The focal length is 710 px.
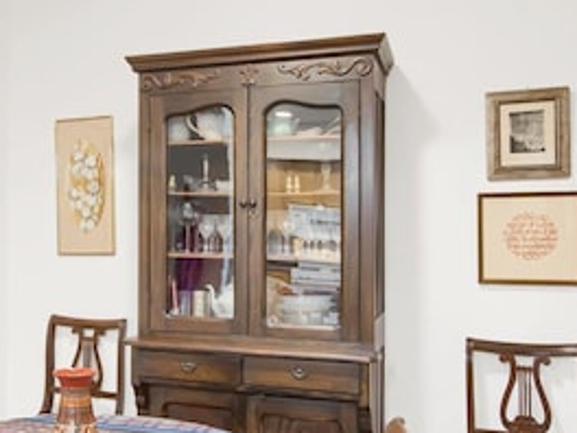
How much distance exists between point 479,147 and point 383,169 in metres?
0.40

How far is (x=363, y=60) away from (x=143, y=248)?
3.85 feet

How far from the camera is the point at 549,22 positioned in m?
3.18

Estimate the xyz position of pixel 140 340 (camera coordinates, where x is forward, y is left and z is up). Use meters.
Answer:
(2.94, 0.63, -0.52)

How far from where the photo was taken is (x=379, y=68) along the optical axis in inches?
119

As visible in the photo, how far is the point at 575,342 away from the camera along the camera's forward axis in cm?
313

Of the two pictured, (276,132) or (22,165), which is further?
(22,165)

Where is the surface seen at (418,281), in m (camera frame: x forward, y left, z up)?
(3.25, -0.54, -0.28)

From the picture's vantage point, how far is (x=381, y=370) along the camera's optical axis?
3102 mm

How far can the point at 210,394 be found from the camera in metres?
2.89

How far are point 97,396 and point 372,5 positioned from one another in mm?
2210

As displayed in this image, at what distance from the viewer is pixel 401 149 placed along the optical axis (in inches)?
129

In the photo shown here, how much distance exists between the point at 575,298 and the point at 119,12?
245 centimetres

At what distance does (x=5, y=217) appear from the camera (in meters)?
3.63

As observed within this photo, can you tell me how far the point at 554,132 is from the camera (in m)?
3.15

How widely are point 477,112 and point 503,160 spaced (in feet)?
0.75

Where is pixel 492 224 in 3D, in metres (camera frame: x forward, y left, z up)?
(3.18, -0.81, -0.04)

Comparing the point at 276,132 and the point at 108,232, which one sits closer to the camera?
the point at 276,132

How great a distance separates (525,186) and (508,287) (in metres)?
0.42

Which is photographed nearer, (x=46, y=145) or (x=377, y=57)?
(x=377, y=57)

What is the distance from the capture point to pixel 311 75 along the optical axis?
9.53 feet
